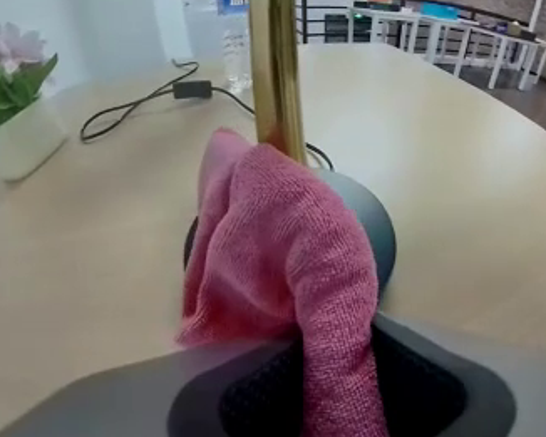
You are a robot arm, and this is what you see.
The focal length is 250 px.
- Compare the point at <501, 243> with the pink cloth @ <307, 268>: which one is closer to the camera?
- The pink cloth @ <307, 268>.
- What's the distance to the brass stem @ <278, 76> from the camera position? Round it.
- 9 centimetres.
